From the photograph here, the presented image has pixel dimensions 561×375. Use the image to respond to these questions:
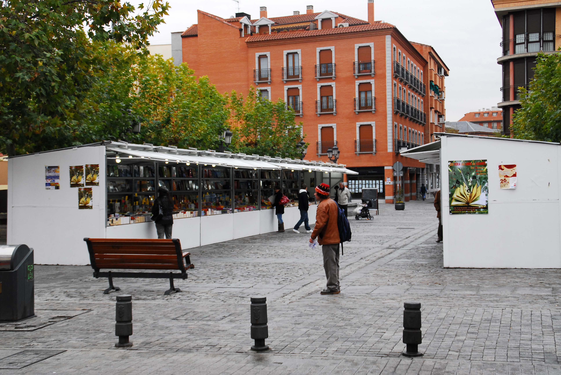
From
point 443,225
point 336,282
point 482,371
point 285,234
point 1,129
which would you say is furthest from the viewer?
point 285,234

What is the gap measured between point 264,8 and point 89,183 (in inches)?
2098

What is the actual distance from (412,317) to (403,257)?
866 cm

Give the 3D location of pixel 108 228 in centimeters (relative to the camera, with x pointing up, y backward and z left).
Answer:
(-90, -1359, 379)

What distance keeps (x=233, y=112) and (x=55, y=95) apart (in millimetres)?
40189

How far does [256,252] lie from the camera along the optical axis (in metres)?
15.7

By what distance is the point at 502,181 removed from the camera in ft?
38.9

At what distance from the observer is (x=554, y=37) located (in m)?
47.2

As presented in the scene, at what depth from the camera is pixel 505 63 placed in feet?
166

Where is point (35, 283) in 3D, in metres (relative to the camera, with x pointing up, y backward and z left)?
(-1.73, -11.05, 4.40)

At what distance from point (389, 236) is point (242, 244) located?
5118 mm

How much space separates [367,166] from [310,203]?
28191mm

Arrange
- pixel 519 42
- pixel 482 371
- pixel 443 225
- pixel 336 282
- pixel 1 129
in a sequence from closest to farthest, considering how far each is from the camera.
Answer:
pixel 482 371 < pixel 336 282 < pixel 443 225 < pixel 1 129 < pixel 519 42

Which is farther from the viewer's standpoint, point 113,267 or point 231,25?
point 231,25

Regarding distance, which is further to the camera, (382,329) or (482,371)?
(382,329)

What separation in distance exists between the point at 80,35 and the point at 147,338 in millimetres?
10478

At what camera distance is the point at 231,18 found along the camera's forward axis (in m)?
61.9

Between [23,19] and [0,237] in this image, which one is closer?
[23,19]

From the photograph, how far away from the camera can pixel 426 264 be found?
13.0 metres

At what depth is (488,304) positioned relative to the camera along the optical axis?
27.5ft

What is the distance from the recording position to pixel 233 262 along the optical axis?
13617mm

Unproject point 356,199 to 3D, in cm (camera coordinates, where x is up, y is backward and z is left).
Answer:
(-101, -5406, -664)

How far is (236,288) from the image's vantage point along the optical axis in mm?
10195
